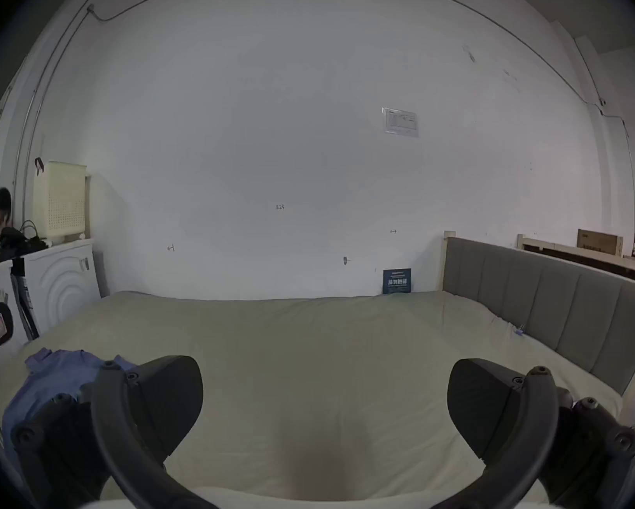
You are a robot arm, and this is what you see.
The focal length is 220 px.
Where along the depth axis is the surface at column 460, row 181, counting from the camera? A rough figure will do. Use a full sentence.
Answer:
The surface at column 460, row 181 sits 1154mm from the camera.
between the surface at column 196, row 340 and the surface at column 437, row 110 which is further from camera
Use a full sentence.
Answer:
Measured from the camera, the farther of the surface at column 196, row 340 and the surface at column 437, row 110 is the surface at column 437, row 110.
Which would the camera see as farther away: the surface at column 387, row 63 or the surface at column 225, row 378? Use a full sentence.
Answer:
Of the surface at column 387, row 63 and the surface at column 225, row 378, the one farther from the camera is the surface at column 387, row 63.
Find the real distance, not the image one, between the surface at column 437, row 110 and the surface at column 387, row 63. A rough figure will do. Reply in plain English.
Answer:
Straight-line distance, the surface at column 437, row 110 to the surface at column 387, row 63: 437mm.
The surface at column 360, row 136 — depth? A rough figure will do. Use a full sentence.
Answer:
Relative to the camera, the surface at column 360, row 136 sits at a depth of 1063mm.
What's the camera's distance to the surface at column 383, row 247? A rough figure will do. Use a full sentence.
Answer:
The surface at column 383, row 247 is at a depth of 1177mm.
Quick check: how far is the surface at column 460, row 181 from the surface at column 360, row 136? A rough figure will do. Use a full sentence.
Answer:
In the real scene, the surface at column 460, row 181 and the surface at column 360, row 136 are separated by 700mm, point to point.
